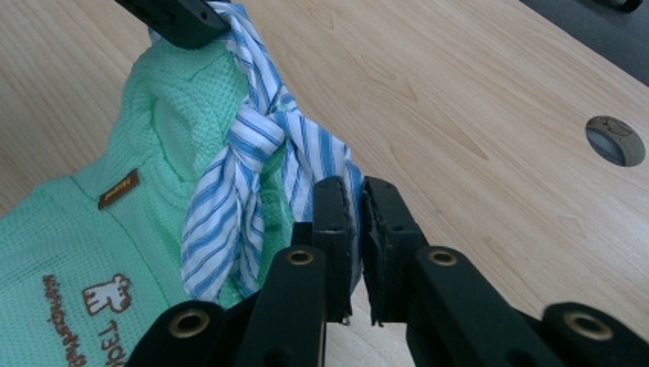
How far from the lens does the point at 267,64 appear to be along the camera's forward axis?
0.409ft

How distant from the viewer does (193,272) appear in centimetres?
9.9

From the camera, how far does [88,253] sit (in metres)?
0.187

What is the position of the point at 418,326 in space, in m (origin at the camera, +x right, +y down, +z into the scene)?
(0.020, 0.030, 0.070)

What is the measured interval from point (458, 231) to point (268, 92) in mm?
163

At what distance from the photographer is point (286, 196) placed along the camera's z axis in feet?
0.331

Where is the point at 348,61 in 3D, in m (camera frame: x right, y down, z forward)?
(0.021, -0.101, 0.274)

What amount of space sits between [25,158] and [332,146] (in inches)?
8.90

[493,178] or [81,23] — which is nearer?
[493,178]

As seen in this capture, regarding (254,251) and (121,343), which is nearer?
(254,251)

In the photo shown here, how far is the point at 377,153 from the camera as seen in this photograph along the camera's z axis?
239mm

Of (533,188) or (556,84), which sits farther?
(556,84)

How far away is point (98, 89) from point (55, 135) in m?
0.044

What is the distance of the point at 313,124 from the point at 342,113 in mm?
158

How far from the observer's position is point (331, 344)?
183 millimetres

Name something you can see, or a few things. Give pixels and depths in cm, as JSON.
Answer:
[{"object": "green garment", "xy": [75, 222], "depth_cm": 19.4}]

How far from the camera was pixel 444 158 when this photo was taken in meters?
0.243

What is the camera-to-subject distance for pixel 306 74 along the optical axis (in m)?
0.264
